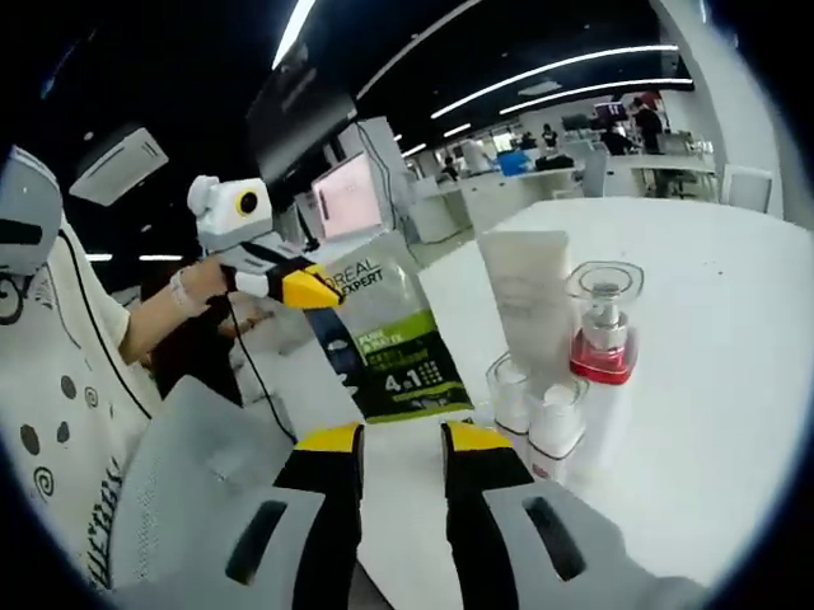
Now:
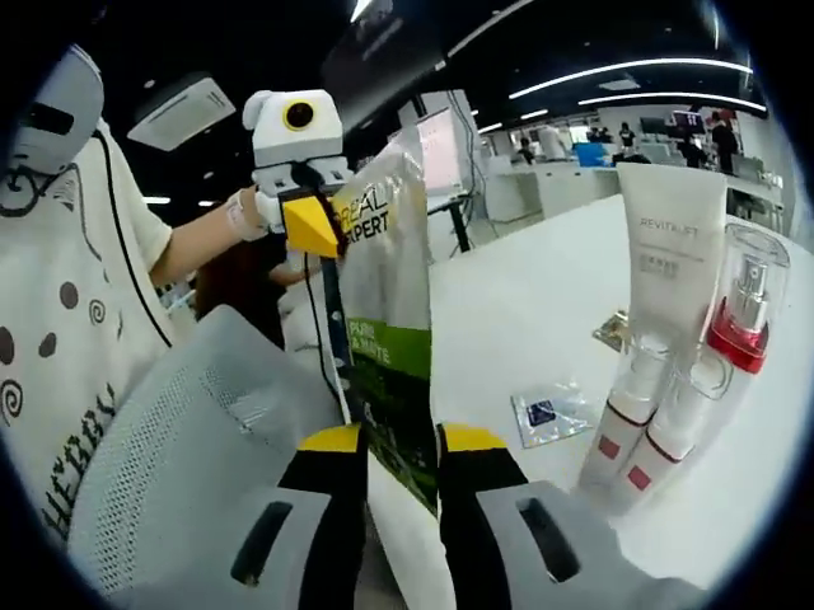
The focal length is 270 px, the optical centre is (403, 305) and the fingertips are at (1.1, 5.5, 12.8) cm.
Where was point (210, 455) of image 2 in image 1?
[202, 504]
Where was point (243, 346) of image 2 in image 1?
[209, 408]
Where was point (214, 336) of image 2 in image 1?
[184, 403]
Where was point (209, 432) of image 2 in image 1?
[196, 486]
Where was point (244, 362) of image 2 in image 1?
[212, 423]
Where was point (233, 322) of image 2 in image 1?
[196, 389]
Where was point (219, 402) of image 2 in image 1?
[197, 460]
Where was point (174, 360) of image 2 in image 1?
[158, 429]
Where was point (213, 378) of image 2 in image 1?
[189, 440]
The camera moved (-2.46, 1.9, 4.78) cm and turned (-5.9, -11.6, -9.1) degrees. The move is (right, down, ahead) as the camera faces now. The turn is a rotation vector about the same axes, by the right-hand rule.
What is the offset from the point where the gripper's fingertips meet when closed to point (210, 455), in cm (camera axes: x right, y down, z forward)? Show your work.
In image 1: (202, 504)
Lens distortion: too large to triangulate
Depth ≈ 13.7 cm
Right of the camera ≈ -14.2 cm
Down from the camera ≈ 11.0 cm
From the fingertips = (right, down, depth) − fingertips = (-14.2, 11.0, 13.7) − (1.1, 5.5, 12.8) = (-15.3, 5.5, 0.9) cm
Would the fingertips close on that exact spot? no
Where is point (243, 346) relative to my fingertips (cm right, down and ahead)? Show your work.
In image 1: (209, 408)
Lens distortion: too large to triangulate
Depth ≈ 24.2 cm
Right of the camera ≈ -16.5 cm
Down from the camera ≈ 4.2 cm
From the fingertips = (right, down, depth) − fingertips = (-16.5, 4.2, 24.2) − (1.1, 5.5, 12.8) = (-17.6, -1.3, 11.4) cm
Would the fingertips close on that exact spot? no
